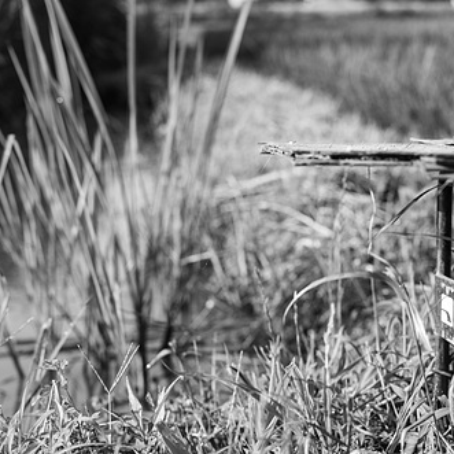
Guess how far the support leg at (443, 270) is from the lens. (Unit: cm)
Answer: 285.2 centimeters
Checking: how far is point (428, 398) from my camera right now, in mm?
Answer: 2768 millimeters
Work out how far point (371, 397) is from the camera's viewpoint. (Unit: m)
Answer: 2.936 meters
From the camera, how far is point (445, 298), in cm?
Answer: 282.0 centimeters
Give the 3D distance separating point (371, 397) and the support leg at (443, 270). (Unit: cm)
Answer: 26.9 centimeters
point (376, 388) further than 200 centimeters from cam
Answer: Yes
